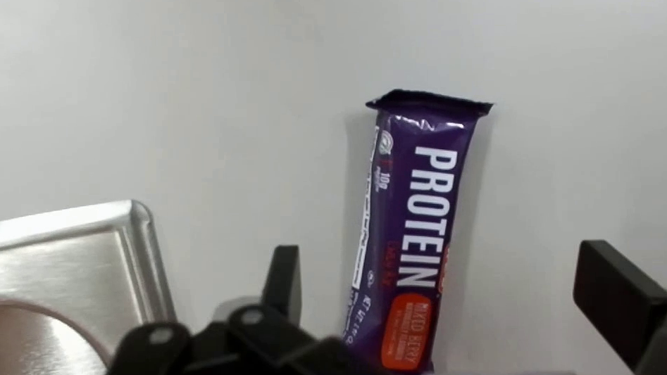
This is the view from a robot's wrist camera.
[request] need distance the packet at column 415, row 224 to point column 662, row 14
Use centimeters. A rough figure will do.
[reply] 13 centimetres
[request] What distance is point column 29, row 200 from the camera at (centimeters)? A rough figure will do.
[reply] 21 centimetres
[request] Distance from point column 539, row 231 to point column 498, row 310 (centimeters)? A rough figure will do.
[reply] 4 centimetres
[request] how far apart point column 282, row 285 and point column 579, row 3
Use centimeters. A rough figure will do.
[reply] 17 centimetres
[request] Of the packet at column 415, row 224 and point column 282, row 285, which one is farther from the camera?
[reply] the packet at column 415, row 224
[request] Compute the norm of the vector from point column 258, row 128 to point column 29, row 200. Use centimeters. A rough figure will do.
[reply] 10 centimetres
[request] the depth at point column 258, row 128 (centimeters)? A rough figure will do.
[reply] 21 centimetres
